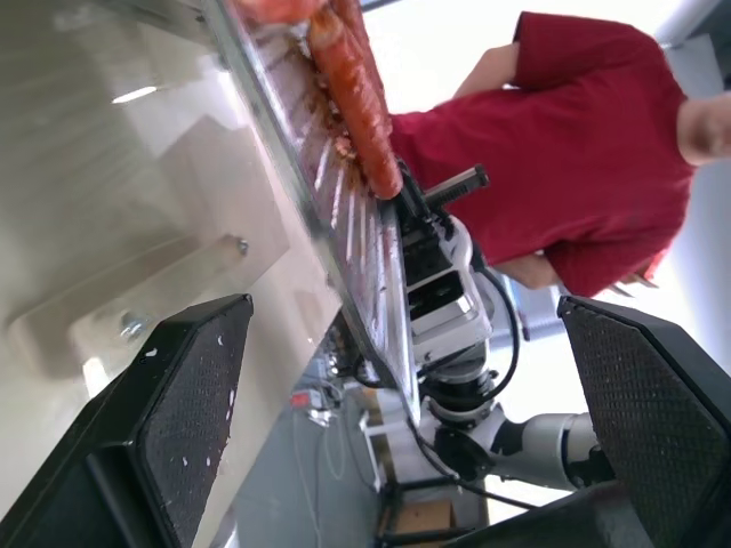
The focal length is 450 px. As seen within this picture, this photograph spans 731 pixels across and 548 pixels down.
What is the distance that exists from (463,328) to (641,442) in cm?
15.6

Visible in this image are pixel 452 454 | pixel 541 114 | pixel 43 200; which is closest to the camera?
pixel 43 200

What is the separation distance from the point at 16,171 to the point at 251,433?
0.182 meters

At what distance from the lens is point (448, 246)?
0.869 feet

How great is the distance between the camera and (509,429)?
38.9 cm

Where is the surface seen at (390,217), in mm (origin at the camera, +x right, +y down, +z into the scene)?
(13, -31, 236)

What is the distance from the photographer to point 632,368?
76 millimetres

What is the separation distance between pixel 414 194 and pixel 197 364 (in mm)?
212

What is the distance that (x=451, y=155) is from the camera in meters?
0.849

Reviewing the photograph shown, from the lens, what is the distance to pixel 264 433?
0.284 m

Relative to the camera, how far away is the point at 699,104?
0.834m

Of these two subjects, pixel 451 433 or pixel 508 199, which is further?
pixel 508 199

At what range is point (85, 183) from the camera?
193 millimetres

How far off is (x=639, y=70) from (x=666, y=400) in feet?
3.318

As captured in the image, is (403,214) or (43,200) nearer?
(43,200)

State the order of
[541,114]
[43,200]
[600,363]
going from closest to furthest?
[600,363] → [43,200] → [541,114]

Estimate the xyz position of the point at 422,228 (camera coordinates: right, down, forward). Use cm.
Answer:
(3.4, -2.8, 27.0)

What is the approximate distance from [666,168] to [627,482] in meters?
0.972

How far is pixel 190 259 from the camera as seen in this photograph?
0.838ft

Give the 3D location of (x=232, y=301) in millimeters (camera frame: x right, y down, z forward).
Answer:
(-28, 5, 95)

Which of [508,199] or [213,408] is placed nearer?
[213,408]

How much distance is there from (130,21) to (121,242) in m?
0.139

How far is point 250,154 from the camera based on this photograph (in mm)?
376
